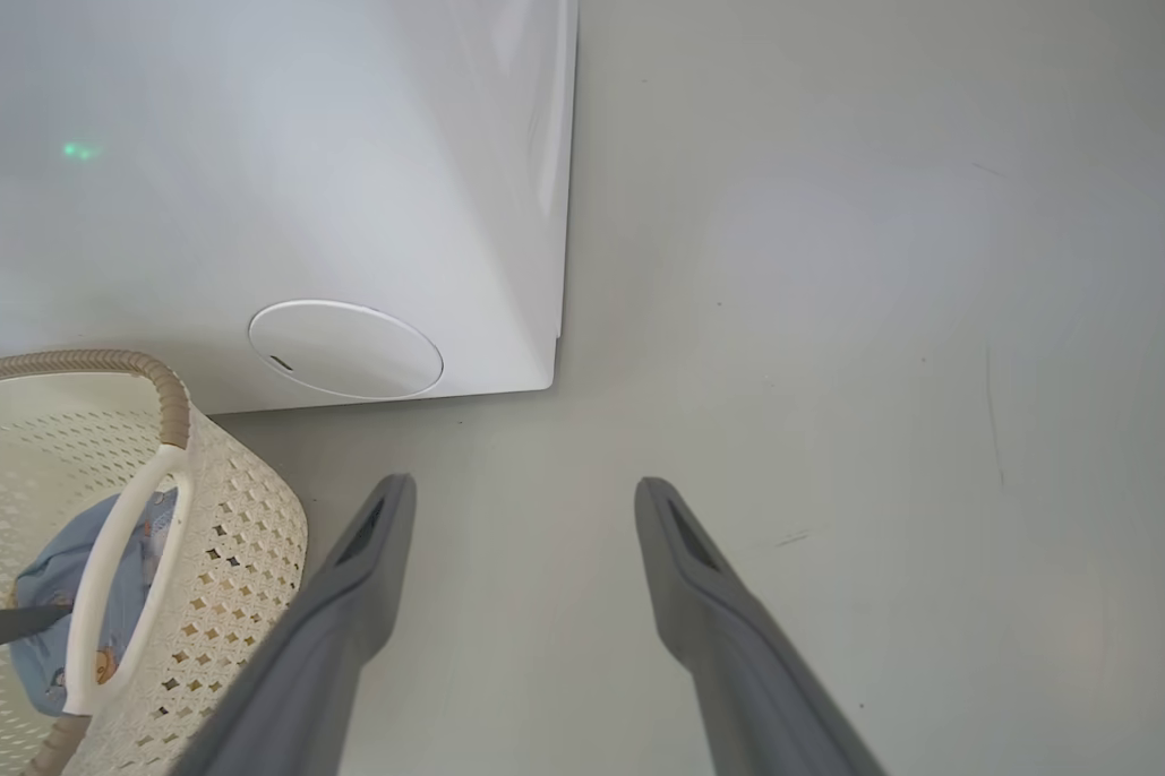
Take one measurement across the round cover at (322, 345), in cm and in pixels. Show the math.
Physical size ~ 11.0 cm
Opposite edges: (248, 331), (441, 369)
Apparent size = sqrt((441 - 248)**2 + (369 - 331)**2) = 197 px
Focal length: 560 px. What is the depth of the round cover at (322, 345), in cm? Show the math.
Distance = focal length * physical size / apparent size = 560 * 11.0 / 197 = 31.3 cm
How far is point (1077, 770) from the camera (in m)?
0.21
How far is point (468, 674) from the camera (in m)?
0.30
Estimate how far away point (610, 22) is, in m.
0.52
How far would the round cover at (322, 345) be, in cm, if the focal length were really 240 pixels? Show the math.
Distance = focal length * physical size / apparent size = 240 * 11.0 / 197 = 13.4 cm
